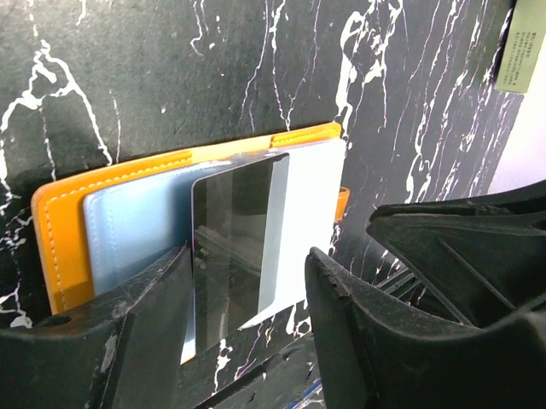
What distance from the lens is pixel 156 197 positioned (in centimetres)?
12.2

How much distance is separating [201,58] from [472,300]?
181mm

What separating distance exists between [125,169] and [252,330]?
0.140 meters

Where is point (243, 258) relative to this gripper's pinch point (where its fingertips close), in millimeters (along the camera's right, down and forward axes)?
(-2, 5, 14)

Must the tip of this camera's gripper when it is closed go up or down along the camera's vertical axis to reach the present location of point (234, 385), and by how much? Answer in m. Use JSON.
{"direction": "down", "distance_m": 0.097}

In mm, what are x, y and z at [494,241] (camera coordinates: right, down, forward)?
(109, 18, 187)

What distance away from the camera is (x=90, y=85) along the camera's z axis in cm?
10.4

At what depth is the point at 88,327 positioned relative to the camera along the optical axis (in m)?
0.064

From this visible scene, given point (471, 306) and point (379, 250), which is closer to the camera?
point (471, 306)

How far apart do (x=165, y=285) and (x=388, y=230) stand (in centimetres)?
14.2

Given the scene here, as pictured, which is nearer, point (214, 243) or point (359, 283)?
point (359, 283)

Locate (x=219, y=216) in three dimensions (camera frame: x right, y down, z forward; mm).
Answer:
(-21, 4, 142)

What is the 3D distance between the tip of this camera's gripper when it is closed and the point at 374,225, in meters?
0.093

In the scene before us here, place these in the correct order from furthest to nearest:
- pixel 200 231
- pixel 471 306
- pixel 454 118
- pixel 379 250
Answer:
pixel 454 118 → pixel 379 250 → pixel 471 306 → pixel 200 231

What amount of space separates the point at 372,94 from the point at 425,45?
0.071m

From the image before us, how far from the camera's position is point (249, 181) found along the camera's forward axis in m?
0.148

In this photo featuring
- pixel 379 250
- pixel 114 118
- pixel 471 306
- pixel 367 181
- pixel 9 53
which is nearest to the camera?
pixel 9 53

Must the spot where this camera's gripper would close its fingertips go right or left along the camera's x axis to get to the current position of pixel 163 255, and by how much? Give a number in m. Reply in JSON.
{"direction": "left", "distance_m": 0.027}

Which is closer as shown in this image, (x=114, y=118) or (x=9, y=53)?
(x=9, y=53)

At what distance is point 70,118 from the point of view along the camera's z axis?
102mm

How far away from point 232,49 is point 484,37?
312 millimetres

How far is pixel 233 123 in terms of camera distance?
5.96 inches

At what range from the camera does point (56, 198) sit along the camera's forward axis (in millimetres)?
97

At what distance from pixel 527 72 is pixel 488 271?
0.307m

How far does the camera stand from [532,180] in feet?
2.031

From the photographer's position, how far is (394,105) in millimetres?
258

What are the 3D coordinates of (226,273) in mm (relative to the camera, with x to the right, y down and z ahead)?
(-20, 30, 158)
